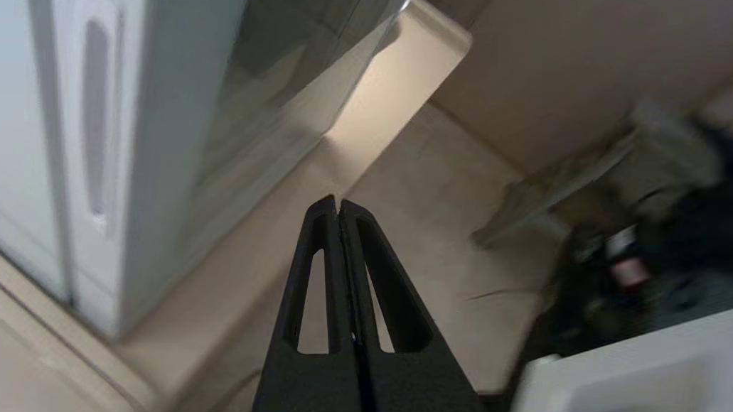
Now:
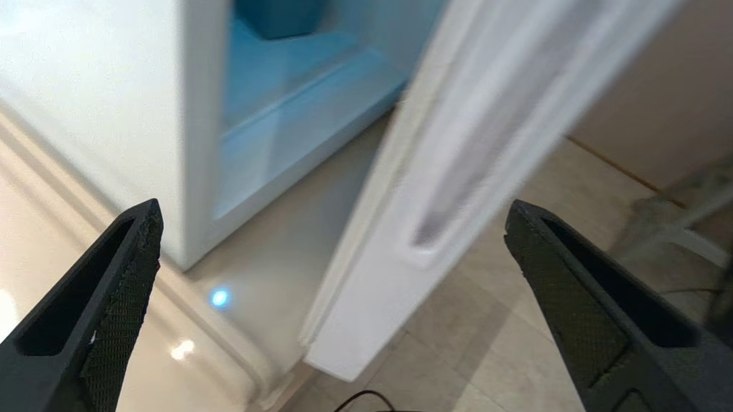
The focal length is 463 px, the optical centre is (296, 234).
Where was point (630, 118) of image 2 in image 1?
[509, 108]
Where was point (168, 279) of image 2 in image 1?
[48, 311]
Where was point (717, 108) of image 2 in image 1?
[576, 105]
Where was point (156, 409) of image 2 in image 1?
out of view
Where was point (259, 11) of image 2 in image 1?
hidden
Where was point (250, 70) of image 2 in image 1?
hidden
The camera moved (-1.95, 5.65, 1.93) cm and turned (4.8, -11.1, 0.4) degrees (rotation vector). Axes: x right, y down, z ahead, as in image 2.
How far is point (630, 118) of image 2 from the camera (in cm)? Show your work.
Match in image 1: (509, 108)
Lens distortion: small
Corrected for the turn = (509, 108) rotated by (-4.8, 11.1, -0.4) degrees = (623, 135)
Shift in y = 135 − 118 = 17 px
Pixels from centre = 135 − 234 = -99 px
Depth = (focal length × move down − pixels from centre × move ahead) / shift = (463 × 5.65 − (-99) × 1.93) / 17 = (2615.95 − (-191.07)) / 17 = 2807.02 / 17 = 165.1 cm
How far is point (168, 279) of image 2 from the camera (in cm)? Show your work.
Match in image 1: (48, 311)
Lens distortion: small
Corrected for the turn = (48, 311) rotated by (-4.8, 11.1, -0.4) degrees = (151, 345)
Shift in y = 345 − 279 = 66 px
Pixels from centre = 345 − 234 = 111 px
Depth = (focal length × move down − pixels from centre × move ahead) / shift = (463 × 5.65 − 111 × 1.93) / 66 = (2615.95 − 214.23) / 66 = 2401.72 / 66 = 36.4 cm
